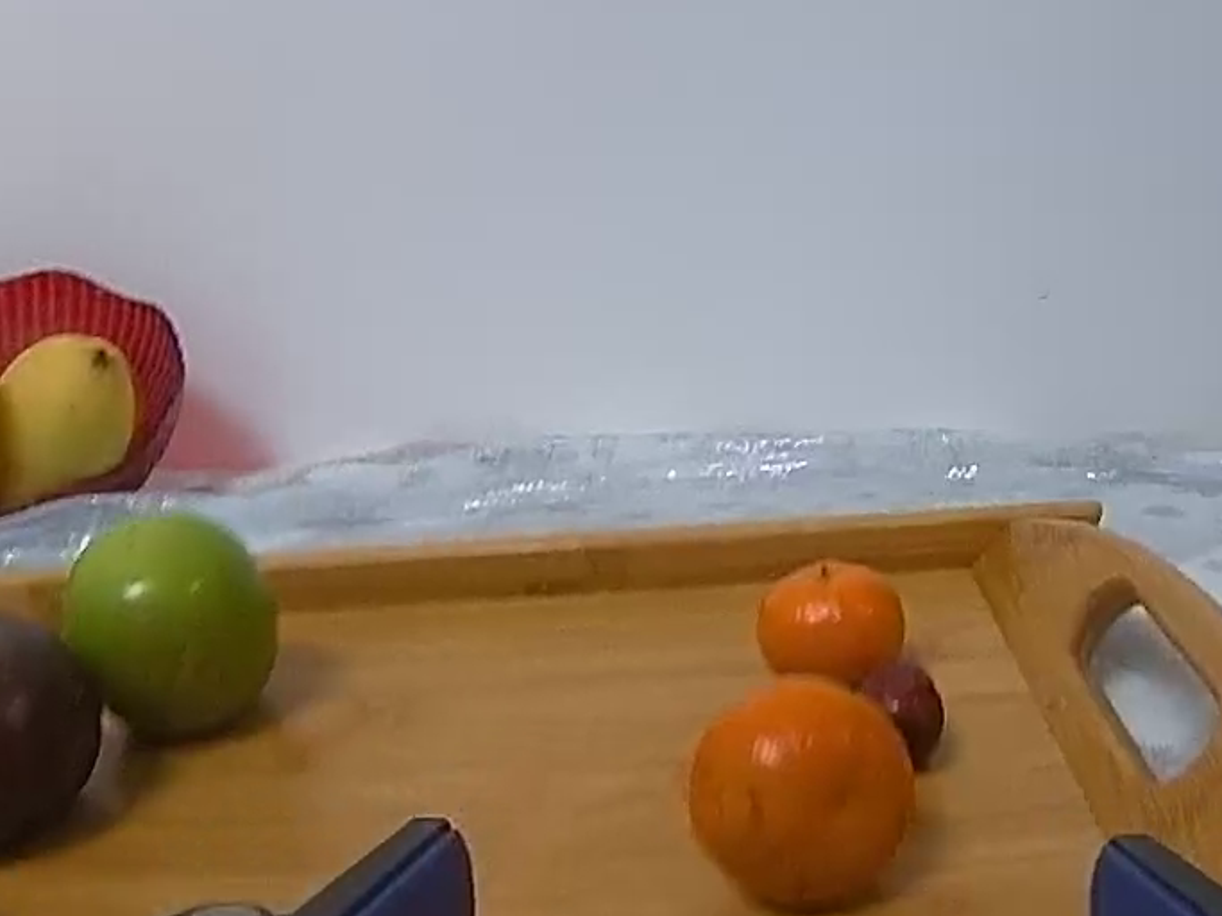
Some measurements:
Estimate the width of the tangerine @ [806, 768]: is it above 6 cm? Write 1 for yes and 0 for no.
Answer: 0
which way would the tangerine have to go, left or right, to be in the middle of the frame horizontally?
Answer: left
